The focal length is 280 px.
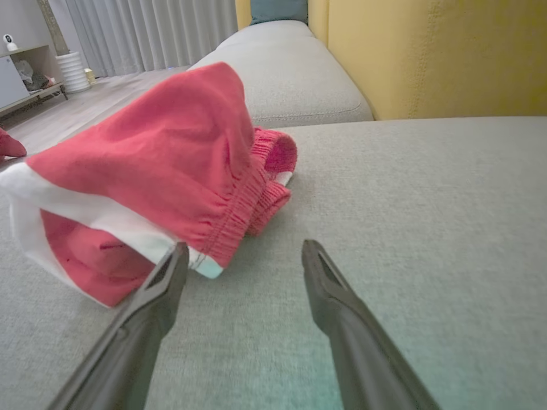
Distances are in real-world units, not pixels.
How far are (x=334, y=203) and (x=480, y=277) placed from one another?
10.0 cm

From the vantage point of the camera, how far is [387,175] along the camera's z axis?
254 millimetres

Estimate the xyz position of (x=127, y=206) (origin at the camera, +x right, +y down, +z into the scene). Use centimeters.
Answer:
(-7.8, 0.1, 14.4)

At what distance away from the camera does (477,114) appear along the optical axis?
49.4 centimetres

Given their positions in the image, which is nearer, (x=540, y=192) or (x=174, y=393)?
(x=174, y=393)

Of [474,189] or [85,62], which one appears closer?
[474,189]

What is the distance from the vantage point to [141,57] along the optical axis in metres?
3.449

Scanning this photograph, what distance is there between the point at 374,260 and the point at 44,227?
0.648 ft

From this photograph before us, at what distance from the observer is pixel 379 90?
23.94 inches

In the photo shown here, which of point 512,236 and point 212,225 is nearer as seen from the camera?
point 212,225

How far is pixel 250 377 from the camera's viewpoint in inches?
5.01

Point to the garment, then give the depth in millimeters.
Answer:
[160, 153], 135 millimeters

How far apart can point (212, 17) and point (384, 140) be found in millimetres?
3682

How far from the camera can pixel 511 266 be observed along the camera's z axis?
0.171m

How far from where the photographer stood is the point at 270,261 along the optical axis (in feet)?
0.591

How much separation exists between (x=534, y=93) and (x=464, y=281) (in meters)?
0.478

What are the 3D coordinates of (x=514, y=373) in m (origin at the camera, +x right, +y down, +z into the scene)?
(0.107, 0.075, 0.126)

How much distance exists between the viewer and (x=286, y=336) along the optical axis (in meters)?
0.142
